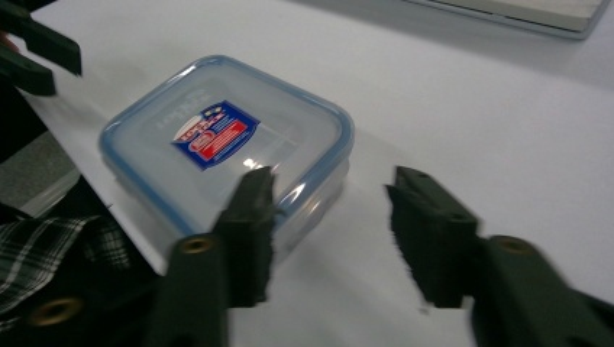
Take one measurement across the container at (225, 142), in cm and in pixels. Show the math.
Actual span ~ 12.8 cm
Opposite edges: (115, 118), (321, 213)
Span in the image = sqrt((321 - 115)**2 + (213 - 118)**2) = 227 px
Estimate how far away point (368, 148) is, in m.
0.201
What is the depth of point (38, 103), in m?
0.292
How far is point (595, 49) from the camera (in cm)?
21.4
